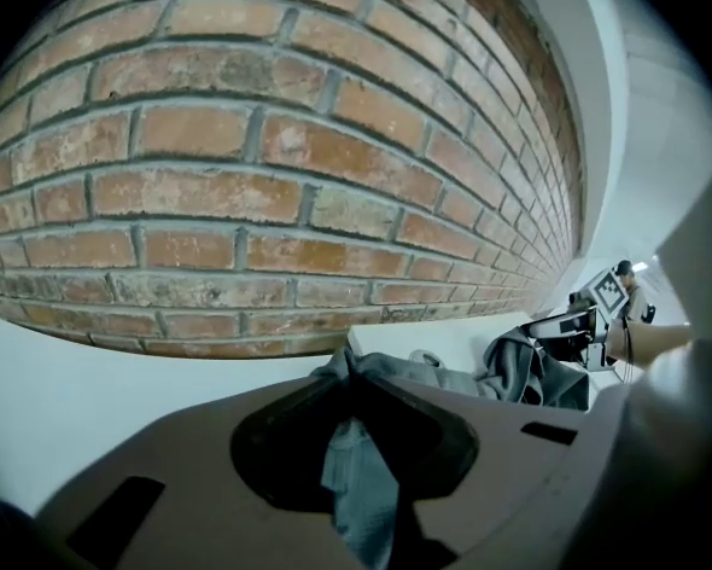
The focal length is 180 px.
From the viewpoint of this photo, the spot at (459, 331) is 13 inches away.
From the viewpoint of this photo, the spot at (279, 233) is 7 inches away.
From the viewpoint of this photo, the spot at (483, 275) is 17 inches away.
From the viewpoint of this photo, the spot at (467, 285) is 17 inches away.
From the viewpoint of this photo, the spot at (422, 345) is 11 inches away.
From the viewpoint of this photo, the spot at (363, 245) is 9 inches away.
